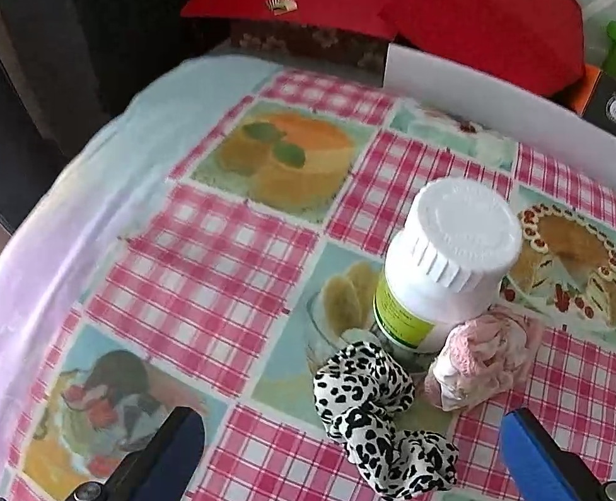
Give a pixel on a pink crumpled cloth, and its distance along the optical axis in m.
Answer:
[481,364], 0.152 m

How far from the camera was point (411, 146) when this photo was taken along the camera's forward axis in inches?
12.44

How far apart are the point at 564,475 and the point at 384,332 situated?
0.16 meters

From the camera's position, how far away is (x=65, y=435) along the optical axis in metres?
0.19

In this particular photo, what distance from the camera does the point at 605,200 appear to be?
0.938ft

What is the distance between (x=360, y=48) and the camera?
50.9 cm

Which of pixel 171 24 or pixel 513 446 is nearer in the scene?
pixel 513 446

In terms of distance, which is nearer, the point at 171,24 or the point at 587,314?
the point at 587,314

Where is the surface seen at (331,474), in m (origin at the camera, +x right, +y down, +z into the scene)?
(0.011, 0.121, 0.185)

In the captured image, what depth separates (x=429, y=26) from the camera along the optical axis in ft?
1.13

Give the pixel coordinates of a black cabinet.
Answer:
(5, 36)

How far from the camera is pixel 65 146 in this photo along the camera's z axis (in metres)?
0.66

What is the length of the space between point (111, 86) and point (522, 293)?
0.64m

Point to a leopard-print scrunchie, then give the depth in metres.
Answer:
[380,427], 0.158 metres

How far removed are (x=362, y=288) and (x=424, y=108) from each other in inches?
8.05

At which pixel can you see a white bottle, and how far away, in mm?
[443, 266], 146 mm

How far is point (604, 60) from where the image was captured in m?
0.45

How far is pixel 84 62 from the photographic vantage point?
0.49 metres

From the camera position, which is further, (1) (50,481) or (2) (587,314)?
(2) (587,314)

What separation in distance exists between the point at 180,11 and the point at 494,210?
565 millimetres

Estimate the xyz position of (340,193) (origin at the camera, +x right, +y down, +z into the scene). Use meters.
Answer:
(0.024, -0.043, 0.289)
